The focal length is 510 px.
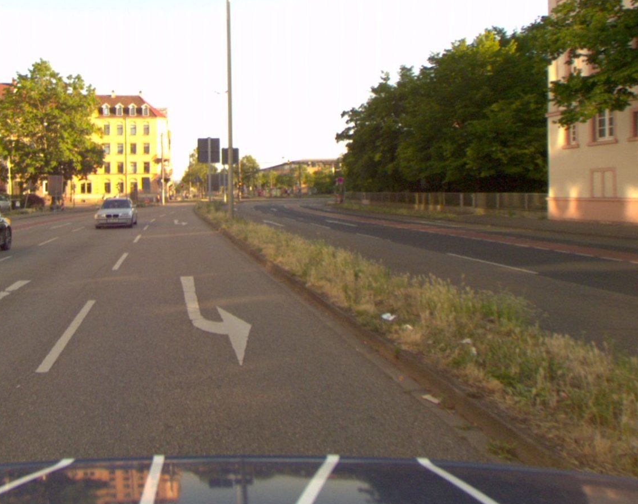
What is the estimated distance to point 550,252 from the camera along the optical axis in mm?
15921

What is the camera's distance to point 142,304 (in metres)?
7.48

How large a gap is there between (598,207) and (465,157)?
1010 cm

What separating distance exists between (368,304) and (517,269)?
6130 mm

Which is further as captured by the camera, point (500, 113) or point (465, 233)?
point (500, 113)

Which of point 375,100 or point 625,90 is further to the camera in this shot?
point 375,100

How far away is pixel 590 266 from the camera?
13227 mm

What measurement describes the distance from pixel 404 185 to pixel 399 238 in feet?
95.0

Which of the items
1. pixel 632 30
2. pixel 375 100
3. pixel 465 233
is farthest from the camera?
pixel 375 100

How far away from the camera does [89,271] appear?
10.2 m

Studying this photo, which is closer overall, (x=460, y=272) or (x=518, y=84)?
(x=460, y=272)

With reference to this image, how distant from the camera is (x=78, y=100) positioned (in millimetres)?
50959

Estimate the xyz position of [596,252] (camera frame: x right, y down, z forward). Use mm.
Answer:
(6672, -124, 16345)

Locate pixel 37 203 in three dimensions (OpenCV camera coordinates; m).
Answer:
(-25.87, -4.17, 42.14)

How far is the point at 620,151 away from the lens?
2365 cm

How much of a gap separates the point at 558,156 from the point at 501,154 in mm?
5337

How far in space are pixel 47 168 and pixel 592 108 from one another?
46.9 metres

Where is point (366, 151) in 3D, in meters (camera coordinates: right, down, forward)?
(2.91, -7.60, 41.31)

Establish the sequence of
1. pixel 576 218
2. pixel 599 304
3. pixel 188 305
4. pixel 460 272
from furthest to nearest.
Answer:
pixel 576 218 → pixel 460 272 → pixel 599 304 → pixel 188 305

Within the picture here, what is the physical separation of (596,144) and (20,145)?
54242 mm

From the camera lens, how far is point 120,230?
21.3 metres

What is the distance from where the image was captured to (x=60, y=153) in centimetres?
4860

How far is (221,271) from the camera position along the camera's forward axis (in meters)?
10.6
